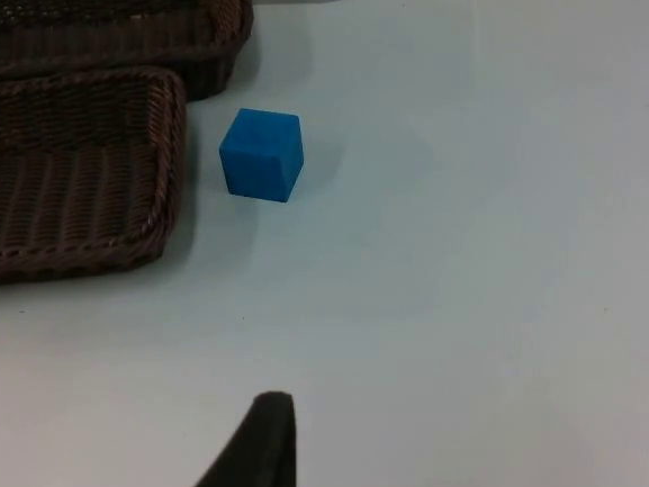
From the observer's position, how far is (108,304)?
0.486 m

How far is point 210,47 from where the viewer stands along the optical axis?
563 mm

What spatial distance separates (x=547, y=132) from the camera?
0.570 metres

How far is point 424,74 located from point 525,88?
90 millimetres

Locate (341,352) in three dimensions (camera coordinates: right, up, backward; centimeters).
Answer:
(1.1, -7.1, -44.7)

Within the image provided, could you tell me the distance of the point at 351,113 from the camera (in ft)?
1.983

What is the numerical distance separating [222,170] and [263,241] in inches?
3.51

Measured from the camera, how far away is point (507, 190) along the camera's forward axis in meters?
0.531

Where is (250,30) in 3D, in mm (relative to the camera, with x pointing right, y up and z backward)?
(-62, 178, -580)

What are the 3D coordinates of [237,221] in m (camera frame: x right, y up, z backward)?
(-0.067, 0.017, -0.529)

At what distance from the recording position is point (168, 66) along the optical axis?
56.8 centimetres

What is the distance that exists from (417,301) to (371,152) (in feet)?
0.512

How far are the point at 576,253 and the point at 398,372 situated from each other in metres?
0.160

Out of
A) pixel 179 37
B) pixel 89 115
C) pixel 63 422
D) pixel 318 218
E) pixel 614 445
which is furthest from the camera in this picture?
pixel 179 37

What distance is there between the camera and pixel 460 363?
43.5 centimetres

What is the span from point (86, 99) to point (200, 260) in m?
0.171

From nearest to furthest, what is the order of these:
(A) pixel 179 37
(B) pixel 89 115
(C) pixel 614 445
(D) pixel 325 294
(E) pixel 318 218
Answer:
(C) pixel 614 445 < (D) pixel 325 294 < (E) pixel 318 218 < (B) pixel 89 115 < (A) pixel 179 37

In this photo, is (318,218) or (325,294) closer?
(325,294)

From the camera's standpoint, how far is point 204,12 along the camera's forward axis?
2.267ft

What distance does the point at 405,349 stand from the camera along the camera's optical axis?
445mm

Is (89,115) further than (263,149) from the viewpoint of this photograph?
Yes

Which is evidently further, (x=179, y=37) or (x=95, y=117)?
(x=179, y=37)

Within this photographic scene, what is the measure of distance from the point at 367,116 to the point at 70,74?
0.807ft
